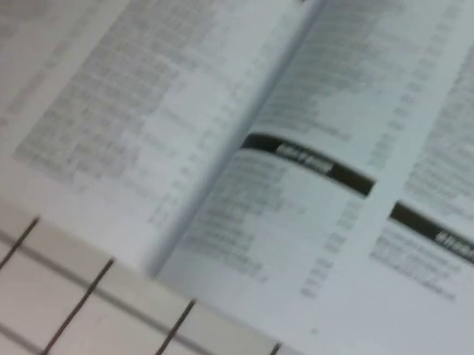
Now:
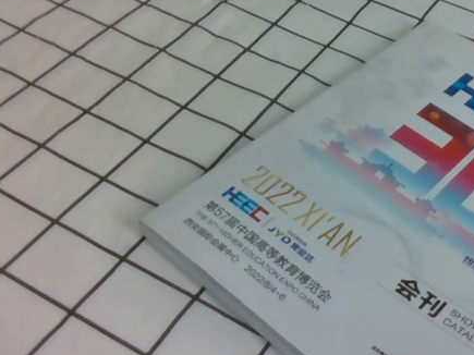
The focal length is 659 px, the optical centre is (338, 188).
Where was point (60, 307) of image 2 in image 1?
[76, 287]
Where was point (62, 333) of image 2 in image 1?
[81, 316]
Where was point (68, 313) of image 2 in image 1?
[84, 293]
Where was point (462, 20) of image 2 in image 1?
out of view
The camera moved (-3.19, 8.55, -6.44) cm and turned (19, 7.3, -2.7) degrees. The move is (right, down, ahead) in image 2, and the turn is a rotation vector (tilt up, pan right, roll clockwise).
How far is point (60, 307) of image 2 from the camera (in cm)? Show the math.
Match in image 1: (76, 287)
Lens distortion: small
Without the rotation = (76, 287) rotated by (-19, -7.3, 2.7) degrees = (-77, 530)
Shift in y = 530 - 307 = 223 px
Pixels from centre = 530 - 188 = 342 px
Depth = (focal length * move down - pixels from centre * move ahead) / shift = (659 * 8.55 - 342 * (-6.44)) / 223 = (5634.45 - (-2202.48)) / 223 = 7836.93 / 223 = 35.1 cm
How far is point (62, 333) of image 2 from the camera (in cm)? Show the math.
Match in image 1: (81, 316)
Lens distortion: small
Without the rotation = (81, 316) rotated by (-19, -7.3, 2.7) degrees = (-79, 569)
Shift in y = 569 - 333 = 236 px
Pixels from centre = 569 - 188 = 381 px
Depth = (focal length * move down - pixels from centre * move ahead) / shift = (659 * 8.55 - 381 * (-6.44)) / 236 = (5634.45 - (-2453.64)) / 236 = 8088.09 / 236 = 34.3 cm
